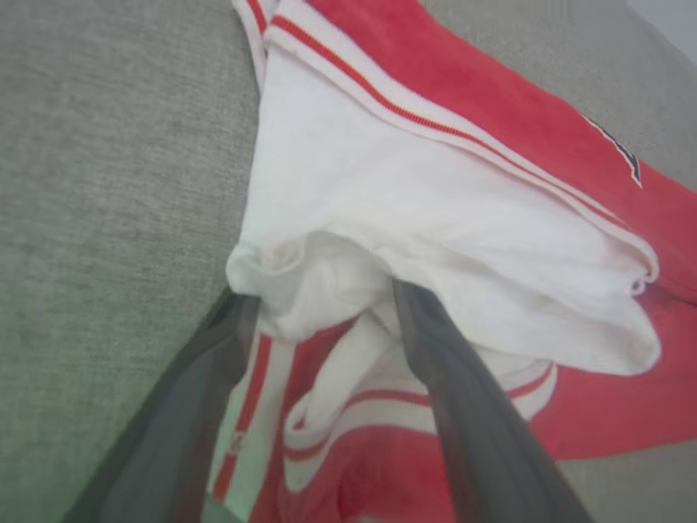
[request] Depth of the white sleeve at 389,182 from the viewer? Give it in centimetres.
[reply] The camera is 12.7 cm from the white sleeve at 389,182.
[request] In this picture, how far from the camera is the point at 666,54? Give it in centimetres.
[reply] It's about 30.8 cm away.
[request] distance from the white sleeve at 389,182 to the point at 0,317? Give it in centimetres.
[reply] 11.5 cm or so.
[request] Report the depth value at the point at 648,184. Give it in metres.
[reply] I'd estimate 0.207 m.
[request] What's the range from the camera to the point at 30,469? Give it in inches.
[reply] Its depth is about 3.1 in.
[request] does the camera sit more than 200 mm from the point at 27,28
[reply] no
